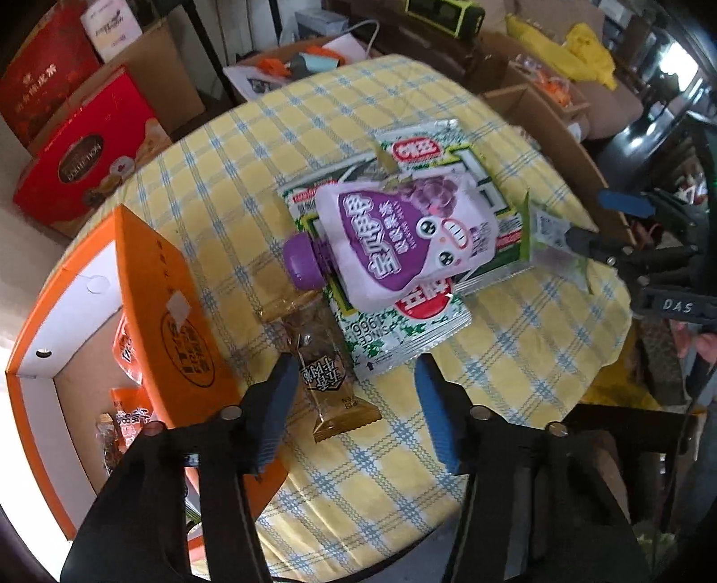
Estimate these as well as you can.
the purple grape drink pouch at 403,232 depth (from camera)	14.8 cm
deeper of the open orange box at 179,314 and the surface at 241,209	the surface at 241,209
the yellow checked tablecloth at 232,149 depth from viewpoint	20.7 cm
distance the surface at 509,114 to the purple grape drink pouch at 403,232	48.3 cm
nearest to cam (the surface at 212,425|the brown-gold snack bar at 322,373)	the surface at 212,425
farther from viewpoint the surface at 155,303 vs the surface at 195,79	the surface at 195,79
greater camera distance (the surface at 512,329, the surface at 509,114)	the surface at 509,114
measured depth of the surface at 209,185	19.7 cm
